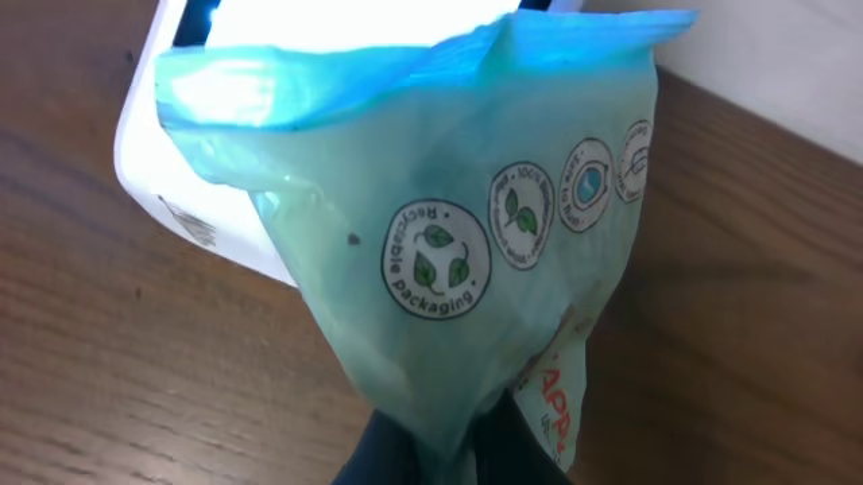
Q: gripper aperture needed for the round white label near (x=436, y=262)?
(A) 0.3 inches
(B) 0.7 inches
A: B
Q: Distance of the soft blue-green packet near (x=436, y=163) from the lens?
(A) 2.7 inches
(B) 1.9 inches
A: A
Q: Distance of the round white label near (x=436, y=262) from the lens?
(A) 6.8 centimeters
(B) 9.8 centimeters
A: A
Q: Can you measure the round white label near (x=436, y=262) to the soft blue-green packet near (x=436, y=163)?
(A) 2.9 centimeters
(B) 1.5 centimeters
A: B
